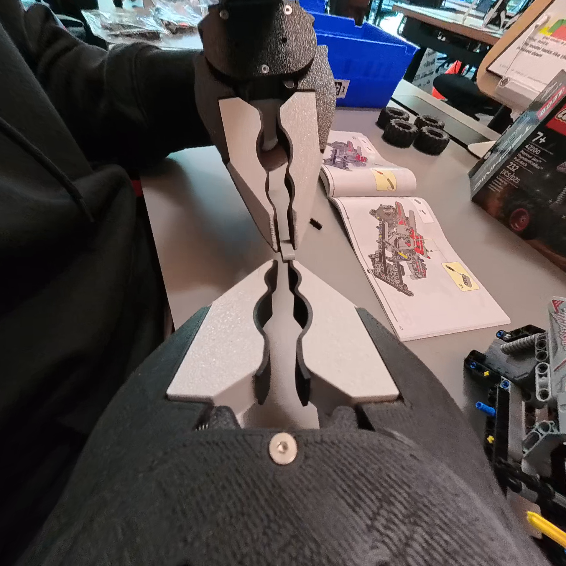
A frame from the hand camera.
The surface at (257, 251) has a depth from the camera of 23.7 cm.
The open instruction booklet near (413, 260) has a depth from the camera of 26.1 cm.
The camera is separated from the surface at (498, 280) by 26.2 cm.
The photo places the surface at (114, 386) at a depth of 17.1 cm.
In the comparison between the surface at (457, 67) and the surface at (382, 287), the closer to the camera is the surface at (382, 287).
The surface at (498, 280) and the open instruction booklet near (413, 260) are 9.7 cm apart.
The distance of the surface at (381, 341) from the surface at (457, 67) is about 283.3 cm.
